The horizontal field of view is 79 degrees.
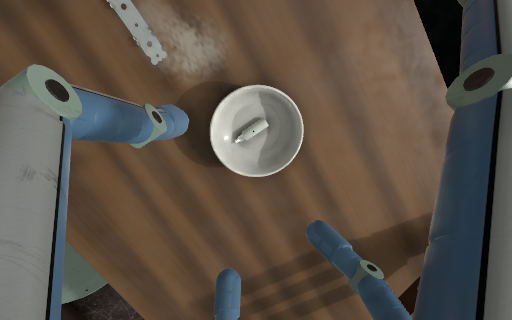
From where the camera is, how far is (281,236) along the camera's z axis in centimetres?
34.9

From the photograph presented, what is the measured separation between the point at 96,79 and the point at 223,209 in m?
0.176

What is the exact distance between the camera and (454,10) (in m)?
0.708

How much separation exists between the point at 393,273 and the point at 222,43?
0.327 metres

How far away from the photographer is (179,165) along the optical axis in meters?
0.315

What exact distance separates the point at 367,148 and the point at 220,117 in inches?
6.08

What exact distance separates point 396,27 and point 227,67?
158 mm

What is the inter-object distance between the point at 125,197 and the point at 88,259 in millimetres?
92

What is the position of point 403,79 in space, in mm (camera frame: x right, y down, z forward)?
(142, -77, 297)

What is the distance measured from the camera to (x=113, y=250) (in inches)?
13.56

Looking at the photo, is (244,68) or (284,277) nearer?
(244,68)

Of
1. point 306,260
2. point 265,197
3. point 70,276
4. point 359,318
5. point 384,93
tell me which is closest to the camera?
point 384,93

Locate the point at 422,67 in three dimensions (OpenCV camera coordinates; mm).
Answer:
(159, -88, 294)

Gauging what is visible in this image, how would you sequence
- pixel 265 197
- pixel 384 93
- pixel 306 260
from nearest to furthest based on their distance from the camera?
1. pixel 384 93
2. pixel 265 197
3. pixel 306 260

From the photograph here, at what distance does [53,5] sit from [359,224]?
14.33 inches

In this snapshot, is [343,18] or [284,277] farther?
[284,277]

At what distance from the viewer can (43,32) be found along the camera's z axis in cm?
26.8

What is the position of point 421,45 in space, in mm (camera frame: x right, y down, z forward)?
(154, -107, 287)

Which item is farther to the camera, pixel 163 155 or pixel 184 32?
pixel 163 155

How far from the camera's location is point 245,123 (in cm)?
29.6

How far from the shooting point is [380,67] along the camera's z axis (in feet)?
0.959

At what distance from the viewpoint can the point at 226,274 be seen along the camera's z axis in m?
0.183

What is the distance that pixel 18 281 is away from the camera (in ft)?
0.129
